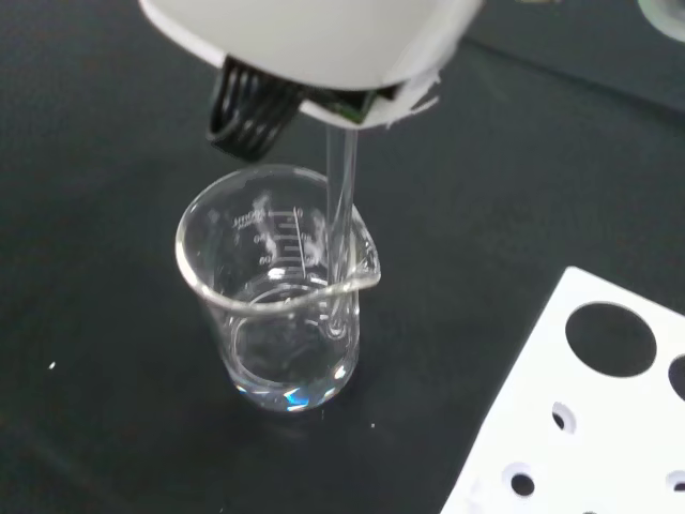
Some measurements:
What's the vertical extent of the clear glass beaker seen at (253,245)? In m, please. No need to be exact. 0.10 m
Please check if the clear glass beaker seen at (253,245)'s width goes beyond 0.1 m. no
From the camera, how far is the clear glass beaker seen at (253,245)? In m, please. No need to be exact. 0.28 m
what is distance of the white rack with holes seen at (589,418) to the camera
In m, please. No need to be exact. 0.21 m
